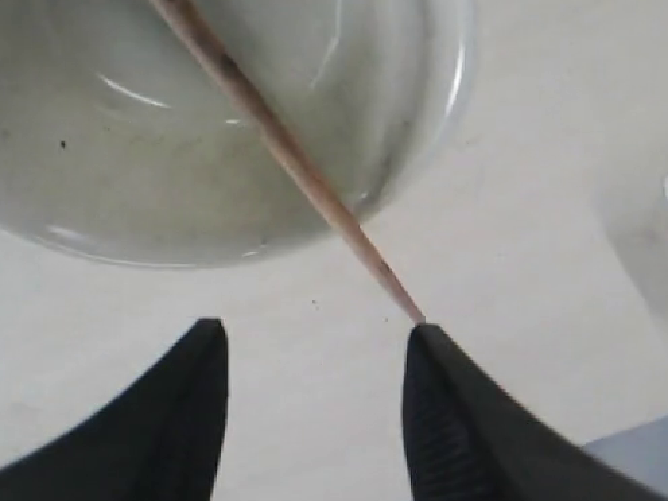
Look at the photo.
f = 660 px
What's the depth of pixel <657, 389> in this frame in m?
Answer:
0.506 m
What depth does the camera see pixel <384, 427> at in m?
Answer:
0.467 m
Which of pixel <581, 389> and pixel <119, 337> is the camera farther from?
Answer:
Pixel <581, 389>
